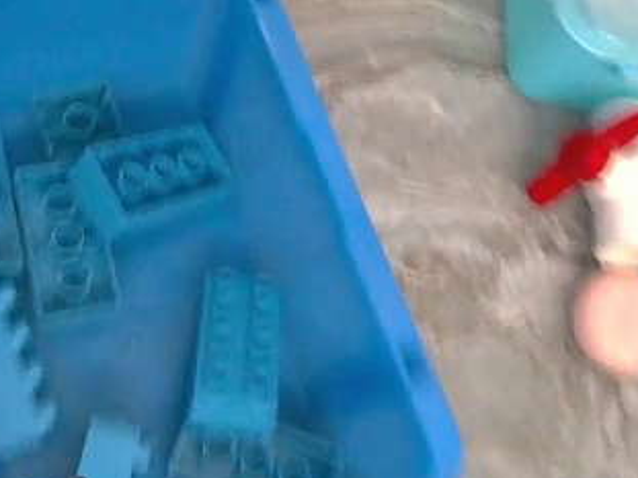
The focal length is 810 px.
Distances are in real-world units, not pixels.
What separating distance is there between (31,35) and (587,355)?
0.927 ft

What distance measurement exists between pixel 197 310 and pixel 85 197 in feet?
0.227

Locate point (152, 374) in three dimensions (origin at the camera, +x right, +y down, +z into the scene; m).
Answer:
(-0.069, 0.056, 0.335)

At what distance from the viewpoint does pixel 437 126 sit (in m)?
0.409

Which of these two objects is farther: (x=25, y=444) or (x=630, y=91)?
(x=630, y=91)

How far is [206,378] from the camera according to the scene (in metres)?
0.297

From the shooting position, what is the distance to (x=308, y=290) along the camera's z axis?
298mm

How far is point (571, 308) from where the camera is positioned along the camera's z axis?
398 mm

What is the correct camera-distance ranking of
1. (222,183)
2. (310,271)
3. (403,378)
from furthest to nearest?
(222,183)
(310,271)
(403,378)

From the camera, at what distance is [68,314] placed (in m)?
0.313

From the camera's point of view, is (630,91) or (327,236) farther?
(630,91)

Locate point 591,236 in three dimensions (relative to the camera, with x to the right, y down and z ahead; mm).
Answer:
(139, -1, 412)

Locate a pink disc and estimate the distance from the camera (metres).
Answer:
(624, 325), 0.380 metres

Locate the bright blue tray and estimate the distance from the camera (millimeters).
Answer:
(327, 249), 272 millimeters

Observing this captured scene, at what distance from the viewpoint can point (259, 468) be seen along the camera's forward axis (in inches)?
12.45

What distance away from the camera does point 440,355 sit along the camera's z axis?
1.229 feet

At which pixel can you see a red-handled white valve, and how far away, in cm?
[620, 191], 38.3 cm

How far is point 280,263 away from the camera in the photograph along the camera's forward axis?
32.0cm

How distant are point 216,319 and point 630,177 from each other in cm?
20.8

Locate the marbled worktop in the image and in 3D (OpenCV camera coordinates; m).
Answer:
(460, 126), at (0.072, -0.058, 0.412)

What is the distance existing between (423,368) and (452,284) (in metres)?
0.139
